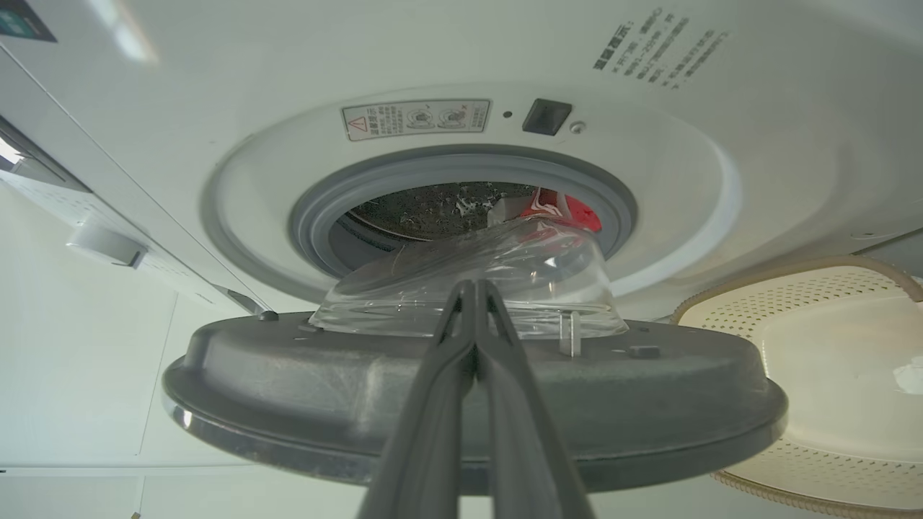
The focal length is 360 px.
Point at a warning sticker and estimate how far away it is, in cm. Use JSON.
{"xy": [440, 116], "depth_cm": 18.6}
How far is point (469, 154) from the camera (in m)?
0.215
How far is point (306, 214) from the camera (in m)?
0.277
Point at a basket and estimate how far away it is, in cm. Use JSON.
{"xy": [828, 312], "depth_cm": 35.2}
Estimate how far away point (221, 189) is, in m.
0.243
